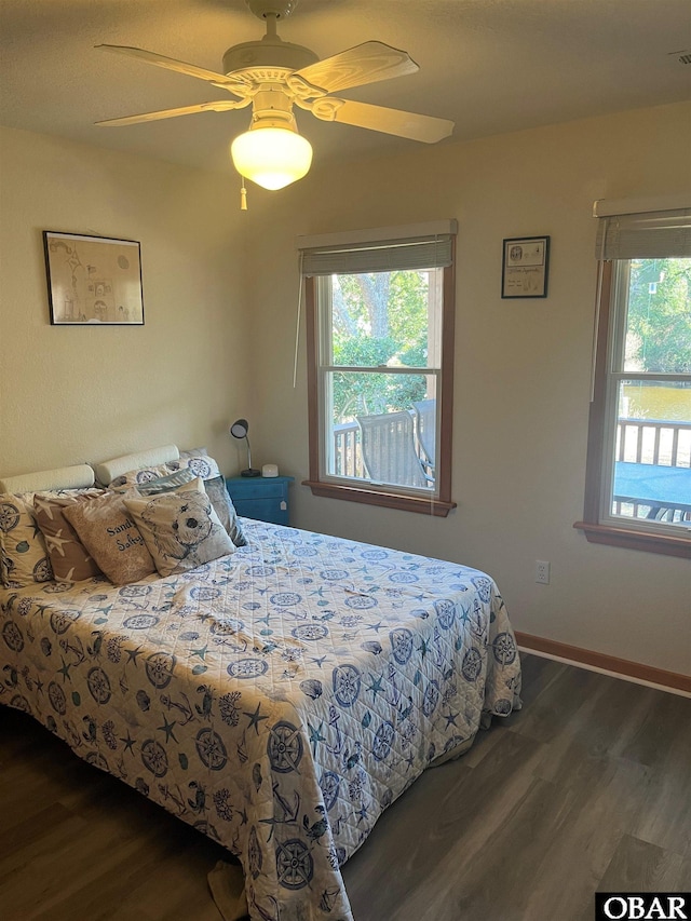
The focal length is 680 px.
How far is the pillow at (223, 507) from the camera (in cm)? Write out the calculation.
Endpoints: (212, 478), (237, 547)
Real size ≈ 34.7 cm
Size in the image = sqrt((237 - 212)^2 + (547 - 478)^2) = 73 px
Distance = focal length * real size / size in the image = 680 * 34.7 / 73 = 323.2 cm
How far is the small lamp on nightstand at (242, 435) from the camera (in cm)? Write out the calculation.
Endpoints: (237, 419), (251, 477)
Real size ≈ 36.6 cm
Size in the image = sqrt((251 - 237)^2 + (477 - 419)^2) = 60 px
Distance = focal length * real size / size in the image = 680 * 36.6 / 60 = 414.8 cm
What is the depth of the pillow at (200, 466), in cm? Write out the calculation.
Endpoints: (180, 453), (221, 476)
Real size ≈ 24.6 cm
Size in the image = sqrt((221 - 180)^2 + (476 - 453)^2) = 47 px
Distance = focal length * real size / size in the image = 680 * 24.6 / 47 = 355.9 cm
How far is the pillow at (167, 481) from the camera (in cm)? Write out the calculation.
Endpoints: (140, 494), (195, 472)
Real size ≈ 27.4 cm
Size in the image = sqrt((195 - 140)^2 + (494 - 472)^2) = 59 px
Distance = focal length * real size / size in the image = 680 * 27.4 / 59 = 315.8 cm
